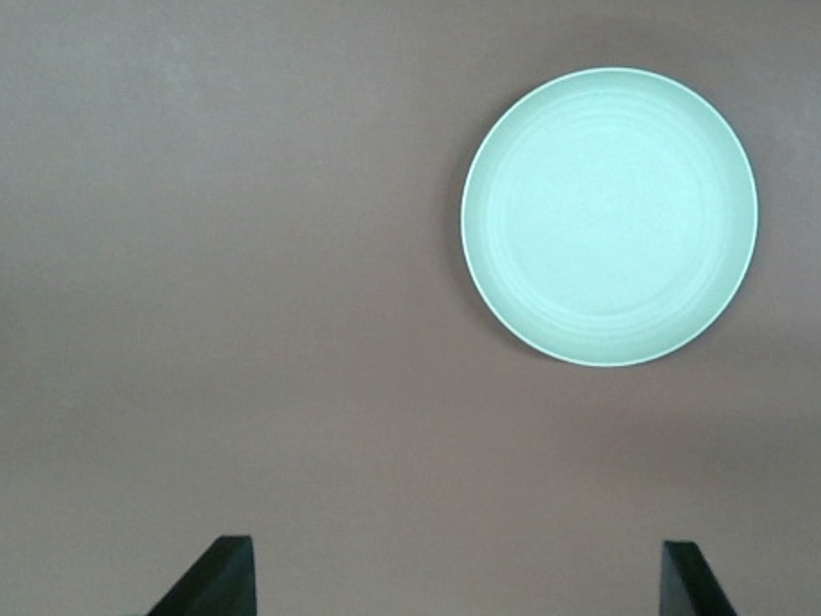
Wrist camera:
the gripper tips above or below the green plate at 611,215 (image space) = below
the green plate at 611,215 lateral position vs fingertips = 9.4 centimetres to the right
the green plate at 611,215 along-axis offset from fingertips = 39.1 centimetres
